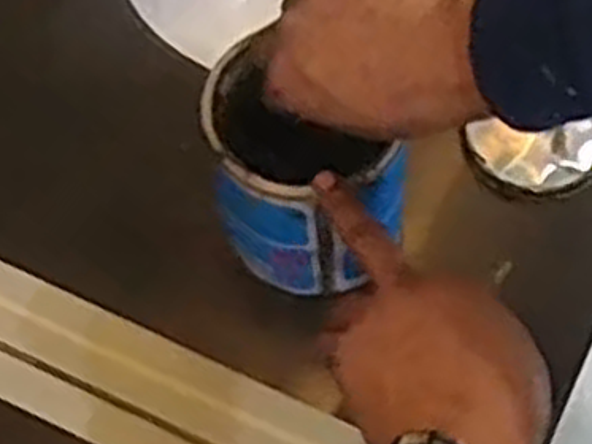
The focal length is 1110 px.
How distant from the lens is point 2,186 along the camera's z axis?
71.6 cm

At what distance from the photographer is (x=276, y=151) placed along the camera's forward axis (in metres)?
0.687

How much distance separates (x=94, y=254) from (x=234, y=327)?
10.0 centimetres

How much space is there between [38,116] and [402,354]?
38.2 cm

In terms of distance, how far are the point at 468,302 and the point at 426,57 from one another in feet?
0.379

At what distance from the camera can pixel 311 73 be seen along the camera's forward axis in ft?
1.688

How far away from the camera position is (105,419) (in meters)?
0.643

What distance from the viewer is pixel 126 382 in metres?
0.653

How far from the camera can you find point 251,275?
67.4 centimetres

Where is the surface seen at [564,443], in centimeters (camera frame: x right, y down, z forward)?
(35.9, 29.6, 144.5)

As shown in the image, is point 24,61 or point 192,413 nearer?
point 192,413

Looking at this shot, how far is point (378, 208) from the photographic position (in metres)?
0.576

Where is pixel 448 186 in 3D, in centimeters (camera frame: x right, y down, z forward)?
(9.6, -2.2, 69.5)

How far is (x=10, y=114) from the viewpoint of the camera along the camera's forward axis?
735 mm

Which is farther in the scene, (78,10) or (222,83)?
(78,10)

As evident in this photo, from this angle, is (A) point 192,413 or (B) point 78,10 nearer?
(A) point 192,413

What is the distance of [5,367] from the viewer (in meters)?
0.660

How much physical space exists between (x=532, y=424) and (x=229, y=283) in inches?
11.79

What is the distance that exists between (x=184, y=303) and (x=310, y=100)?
20.3cm

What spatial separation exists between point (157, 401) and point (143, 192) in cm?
13.7

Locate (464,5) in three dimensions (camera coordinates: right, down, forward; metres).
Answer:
(0.074, -0.094, 0.487)
